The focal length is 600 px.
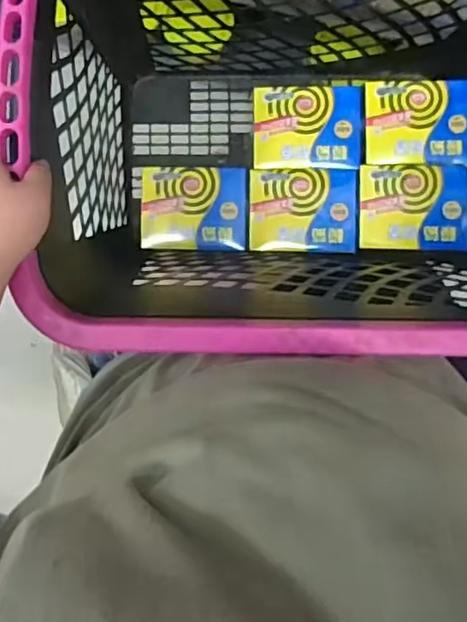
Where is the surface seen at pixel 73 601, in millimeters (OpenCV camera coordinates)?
(-57, 98, 223)

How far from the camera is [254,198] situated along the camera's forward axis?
75.9 cm

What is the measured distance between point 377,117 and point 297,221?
0.163 m

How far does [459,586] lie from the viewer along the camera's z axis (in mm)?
248

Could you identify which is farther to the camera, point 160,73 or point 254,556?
point 160,73

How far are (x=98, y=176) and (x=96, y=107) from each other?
84mm

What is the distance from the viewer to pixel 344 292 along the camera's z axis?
1.928 feet

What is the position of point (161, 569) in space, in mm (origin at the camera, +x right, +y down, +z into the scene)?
(-28, 93, 241)

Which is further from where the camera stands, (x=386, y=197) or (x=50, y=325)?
(x=386, y=197)

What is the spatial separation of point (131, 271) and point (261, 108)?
267 millimetres

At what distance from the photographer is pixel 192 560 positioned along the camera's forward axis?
0.246 meters

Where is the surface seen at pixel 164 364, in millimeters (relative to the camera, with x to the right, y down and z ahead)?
(-59, 42, 514)

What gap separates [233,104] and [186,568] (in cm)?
73.9

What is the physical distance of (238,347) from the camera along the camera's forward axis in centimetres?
47.9

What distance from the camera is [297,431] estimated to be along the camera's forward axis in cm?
30.8

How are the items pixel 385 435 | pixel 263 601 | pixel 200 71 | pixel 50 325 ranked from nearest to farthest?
pixel 263 601 → pixel 385 435 → pixel 50 325 → pixel 200 71

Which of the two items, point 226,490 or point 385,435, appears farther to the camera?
point 385,435

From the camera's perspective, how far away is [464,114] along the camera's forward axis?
75.6cm

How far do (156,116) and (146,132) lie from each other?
0.092ft

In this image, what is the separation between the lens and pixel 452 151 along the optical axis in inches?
30.17

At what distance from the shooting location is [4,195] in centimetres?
40.5

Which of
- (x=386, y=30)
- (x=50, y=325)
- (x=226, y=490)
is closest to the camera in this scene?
(x=226, y=490)

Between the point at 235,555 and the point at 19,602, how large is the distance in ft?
0.266
